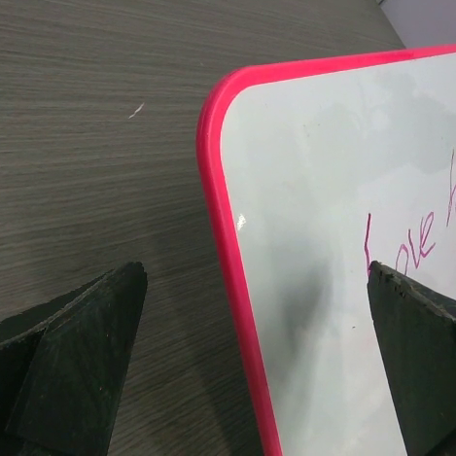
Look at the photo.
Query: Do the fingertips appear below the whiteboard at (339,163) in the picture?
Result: yes
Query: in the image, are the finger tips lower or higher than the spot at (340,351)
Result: higher
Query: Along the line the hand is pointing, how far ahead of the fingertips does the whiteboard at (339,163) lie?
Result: 4.2 centimetres
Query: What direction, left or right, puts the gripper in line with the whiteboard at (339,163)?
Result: right
